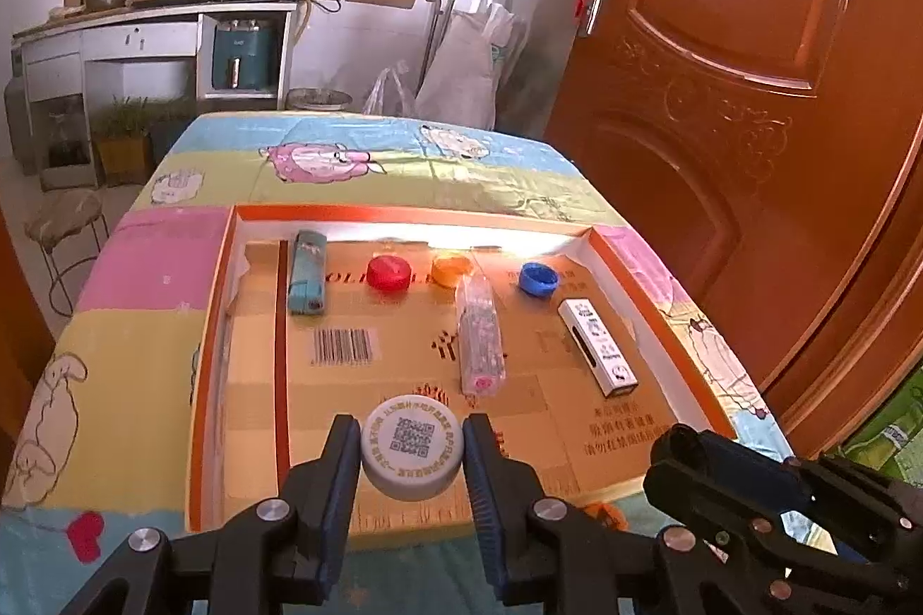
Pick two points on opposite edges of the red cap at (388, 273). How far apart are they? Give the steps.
Actual size ~ 3.1 cm
Opposite edges: (365, 273), (412, 273)
Size in pixels = 412 - 365 = 47 px
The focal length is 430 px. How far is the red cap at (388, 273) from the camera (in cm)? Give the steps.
Distance from the camera = focal length * actual size / size in pixels = 430 * 3.1 / 47 = 28.4 cm
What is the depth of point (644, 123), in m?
0.708
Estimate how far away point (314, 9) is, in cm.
153.1
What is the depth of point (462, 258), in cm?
31.7
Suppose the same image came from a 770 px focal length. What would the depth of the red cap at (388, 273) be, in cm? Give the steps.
Distance from the camera = focal length * actual size / size in pixels = 770 * 3.1 / 47 = 50.8 cm
